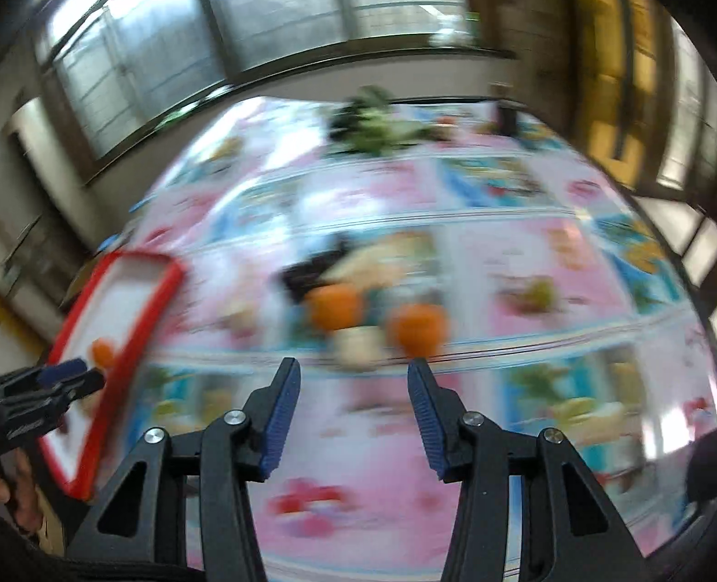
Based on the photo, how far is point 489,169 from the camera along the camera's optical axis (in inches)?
12.11

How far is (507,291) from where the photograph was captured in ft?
0.640

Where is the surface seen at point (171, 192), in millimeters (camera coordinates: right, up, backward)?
(-321, 171, -385)

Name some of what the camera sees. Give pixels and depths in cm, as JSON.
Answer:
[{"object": "pale chunk", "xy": [358, 348], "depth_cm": 16.5}]

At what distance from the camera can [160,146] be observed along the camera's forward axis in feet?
3.723

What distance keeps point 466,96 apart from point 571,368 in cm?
68.0

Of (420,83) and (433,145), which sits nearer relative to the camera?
(433,145)

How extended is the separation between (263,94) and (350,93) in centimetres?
40.6

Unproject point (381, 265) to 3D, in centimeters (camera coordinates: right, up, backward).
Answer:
(1.8, 2.0, -21.3)

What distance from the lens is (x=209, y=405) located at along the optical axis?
17.8 centimetres

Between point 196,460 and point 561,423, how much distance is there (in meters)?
0.187

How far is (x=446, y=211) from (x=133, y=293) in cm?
38.6

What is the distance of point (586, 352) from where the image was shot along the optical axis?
148 millimetres

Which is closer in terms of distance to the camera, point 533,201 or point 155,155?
point 533,201

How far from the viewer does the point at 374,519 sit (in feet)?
0.385

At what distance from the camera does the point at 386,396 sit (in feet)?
0.543

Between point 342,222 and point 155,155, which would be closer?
point 342,222

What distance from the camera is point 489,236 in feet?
0.764
